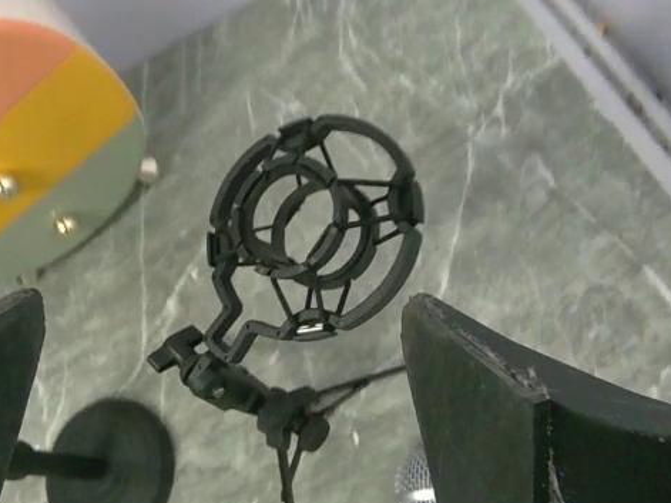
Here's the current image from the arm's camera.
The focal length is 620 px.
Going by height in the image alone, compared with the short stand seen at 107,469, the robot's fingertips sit higher.
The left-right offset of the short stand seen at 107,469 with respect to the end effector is 0.10 metres to the left.
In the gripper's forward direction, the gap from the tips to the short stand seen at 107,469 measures 0.08 metres.
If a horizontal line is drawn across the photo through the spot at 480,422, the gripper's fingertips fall above it.
